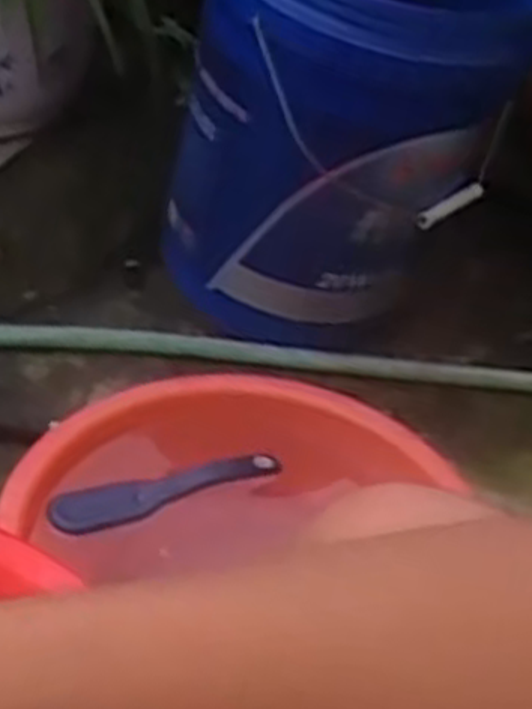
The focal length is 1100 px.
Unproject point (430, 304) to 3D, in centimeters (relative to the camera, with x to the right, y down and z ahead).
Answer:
(15.9, -4.7, 111.1)

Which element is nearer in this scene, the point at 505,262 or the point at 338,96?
the point at 338,96

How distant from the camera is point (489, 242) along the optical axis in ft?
3.807

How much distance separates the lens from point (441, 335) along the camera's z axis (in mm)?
1137

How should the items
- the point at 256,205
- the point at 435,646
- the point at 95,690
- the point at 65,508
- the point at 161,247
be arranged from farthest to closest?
the point at 161,247 → the point at 256,205 → the point at 65,508 → the point at 435,646 → the point at 95,690

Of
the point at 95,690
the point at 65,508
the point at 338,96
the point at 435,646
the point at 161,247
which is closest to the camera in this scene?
the point at 95,690

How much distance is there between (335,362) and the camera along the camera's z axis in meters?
1.113

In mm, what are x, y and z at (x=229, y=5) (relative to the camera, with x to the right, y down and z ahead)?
(-31, -277, 926)

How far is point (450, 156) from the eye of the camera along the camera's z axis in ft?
3.268

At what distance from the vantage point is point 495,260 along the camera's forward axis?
116.8cm

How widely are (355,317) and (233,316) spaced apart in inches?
4.69

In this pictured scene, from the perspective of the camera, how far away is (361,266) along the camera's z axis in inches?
41.47

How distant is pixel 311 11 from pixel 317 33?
0.056 feet

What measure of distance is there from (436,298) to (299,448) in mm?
280

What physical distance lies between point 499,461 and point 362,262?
228 millimetres

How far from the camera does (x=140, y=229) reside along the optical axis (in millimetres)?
1139

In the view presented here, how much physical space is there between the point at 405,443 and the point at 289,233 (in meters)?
0.226

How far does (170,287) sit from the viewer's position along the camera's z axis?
3.712ft

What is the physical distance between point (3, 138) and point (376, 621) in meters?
1.049

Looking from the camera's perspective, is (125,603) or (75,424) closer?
(125,603)

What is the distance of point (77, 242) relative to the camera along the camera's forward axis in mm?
1132

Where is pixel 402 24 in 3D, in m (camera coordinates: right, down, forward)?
(0.099, -0.242, 0.866)

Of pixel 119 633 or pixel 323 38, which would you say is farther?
pixel 323 38
